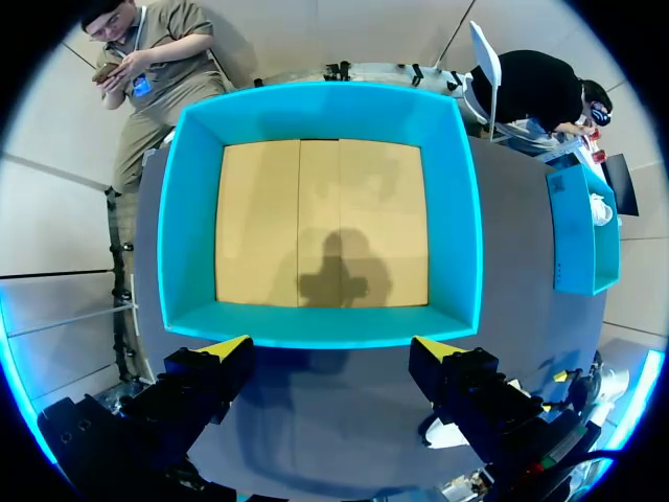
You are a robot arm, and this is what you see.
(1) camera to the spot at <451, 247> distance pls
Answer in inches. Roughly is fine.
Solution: It's 11 in away.
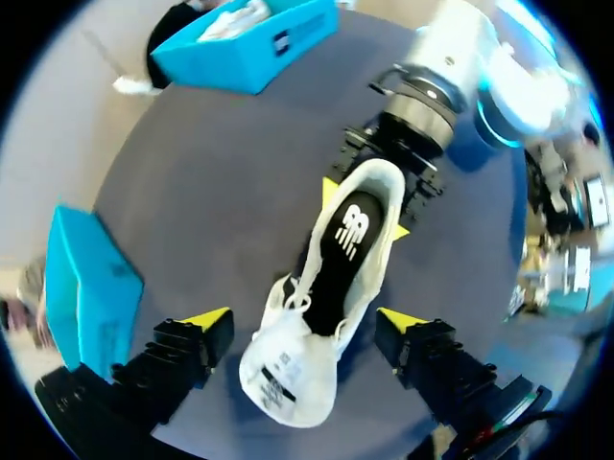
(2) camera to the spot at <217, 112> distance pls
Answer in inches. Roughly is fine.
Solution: It's 12 in away.
